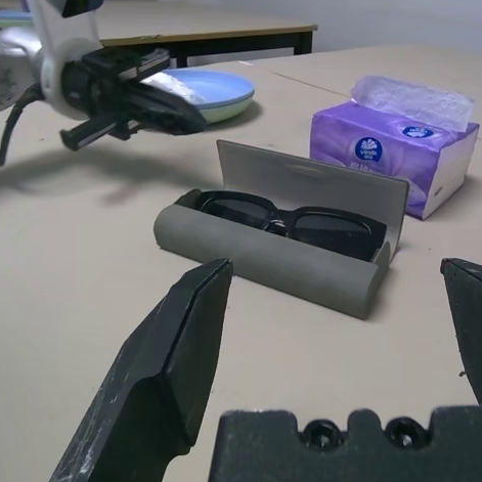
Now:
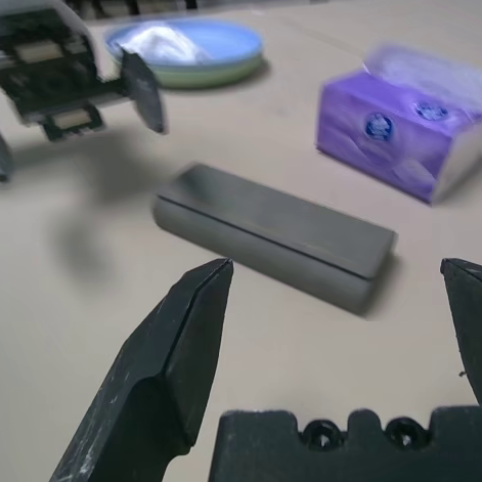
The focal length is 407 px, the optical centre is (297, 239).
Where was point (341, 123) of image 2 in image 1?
[332, 148]
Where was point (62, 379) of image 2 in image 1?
[65, 388]
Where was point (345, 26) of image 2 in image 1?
[329, 72]
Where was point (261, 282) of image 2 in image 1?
[263, 293]
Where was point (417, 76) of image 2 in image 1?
[400, 102]
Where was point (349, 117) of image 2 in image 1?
[339, 142]
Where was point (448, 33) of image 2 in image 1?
[425, 76]
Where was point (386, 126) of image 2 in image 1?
[375, 147]
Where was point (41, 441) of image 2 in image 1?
[44, 449]
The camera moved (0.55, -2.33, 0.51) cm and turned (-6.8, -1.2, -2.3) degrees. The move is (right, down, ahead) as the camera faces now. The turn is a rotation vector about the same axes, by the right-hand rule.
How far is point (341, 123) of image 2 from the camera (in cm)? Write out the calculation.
Same point in image 1: (332, 148)
Lens distortion: small
With the camera's turn undone = (332, 148) rotated by (6.8, 1.2, 2.3) degrees = (347, 97)
Shift in y = 97 - 123 = -26 px
Pixels from centre = 97 - 239 = -142 px
Depth = (focal length * move down - pixels from centre * move ahead) / shift = (407 * (-2.33) - (-142) * 0.51) / (-26) = (-948.31 - (-72.42)) / (-26) = -875.89 / (-26) = 33.7 cm
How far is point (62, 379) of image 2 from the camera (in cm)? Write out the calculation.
Same point in image 1: (65, 388)
Lens distortion: small
With the camera's turn undone = (65, 388) rotated by (6.8, 1.2, 2.3) degrees = (79, 325)
Shift in y = 325 - 379 = -54 px
Pixels from centre = 325 - 239 = 86 px
Depth = (focal length * move down - pixels from centre * move ahead) / shift = (407 * (-2.33) - 86 * 0.51) / (-54) = (-948.31 - 43.86) / (-54) = -992.17 / (-54) = 18.4 cm
